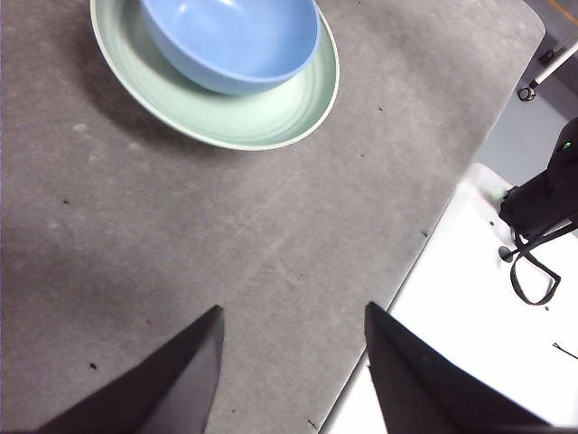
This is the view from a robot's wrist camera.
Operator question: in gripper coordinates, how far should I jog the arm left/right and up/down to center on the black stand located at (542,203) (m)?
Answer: Right by 0.259 m, down by 0.068 m
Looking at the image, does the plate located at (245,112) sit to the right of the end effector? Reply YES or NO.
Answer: NO
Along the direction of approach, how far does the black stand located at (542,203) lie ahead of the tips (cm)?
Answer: 30.8 cm
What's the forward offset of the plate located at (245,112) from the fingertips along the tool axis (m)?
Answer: 0.309 m
